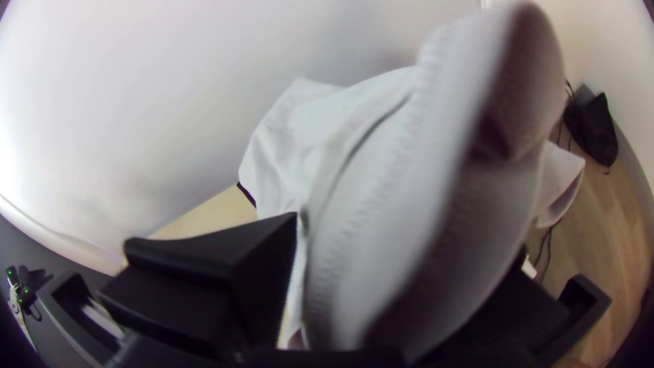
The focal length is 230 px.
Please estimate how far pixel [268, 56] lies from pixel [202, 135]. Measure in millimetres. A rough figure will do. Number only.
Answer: 226
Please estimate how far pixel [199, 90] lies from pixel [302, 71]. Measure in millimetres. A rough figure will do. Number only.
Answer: 195
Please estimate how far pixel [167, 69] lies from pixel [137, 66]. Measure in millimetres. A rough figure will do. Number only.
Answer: 62
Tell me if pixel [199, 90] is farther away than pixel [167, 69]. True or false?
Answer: True
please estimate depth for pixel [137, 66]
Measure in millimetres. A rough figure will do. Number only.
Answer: 287
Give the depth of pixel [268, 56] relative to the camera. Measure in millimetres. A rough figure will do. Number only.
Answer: 363
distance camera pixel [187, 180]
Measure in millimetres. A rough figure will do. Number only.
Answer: 543
